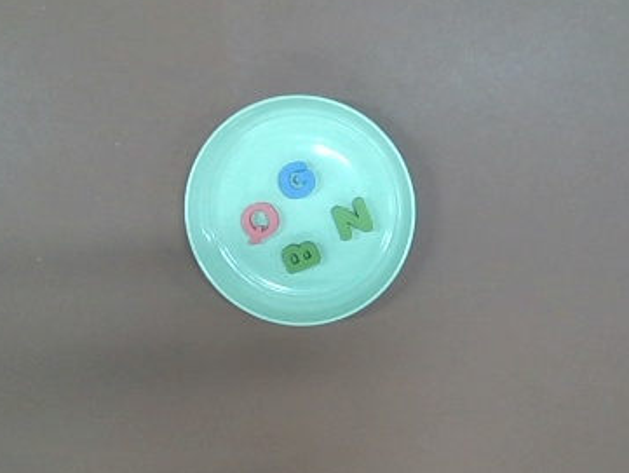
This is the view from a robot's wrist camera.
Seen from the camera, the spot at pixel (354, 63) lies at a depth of 587 millimeters.
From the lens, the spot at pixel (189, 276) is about 626 millimeters away.
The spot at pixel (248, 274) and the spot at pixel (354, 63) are 207 millimeters apart.
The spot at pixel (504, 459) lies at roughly 622 millimeters from the camera.
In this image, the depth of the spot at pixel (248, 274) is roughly 612 millimeters.
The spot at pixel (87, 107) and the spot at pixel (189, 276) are 173 millimeters apart.
